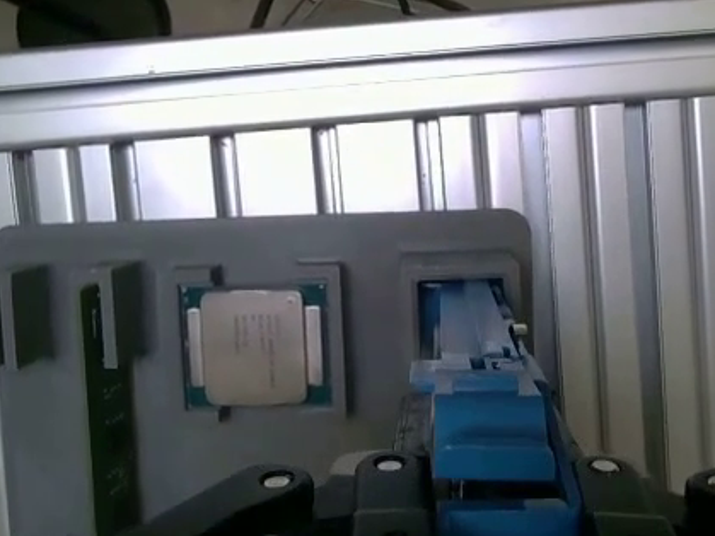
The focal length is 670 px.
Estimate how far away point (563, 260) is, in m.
0.26
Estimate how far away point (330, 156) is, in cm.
25.8
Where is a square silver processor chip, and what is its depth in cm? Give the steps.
Location: (253, 328)
Opposite edges: (251, 291), (256, 405)
Span in pixels = √((256 - 251)² + (405 - 291)²) = 114 px
True span ≈ 4.2 cm
Depth = focal length × true span / span in pixels = 670 × 4.2 / 114 = 24.7 cm
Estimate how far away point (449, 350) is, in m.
0.15
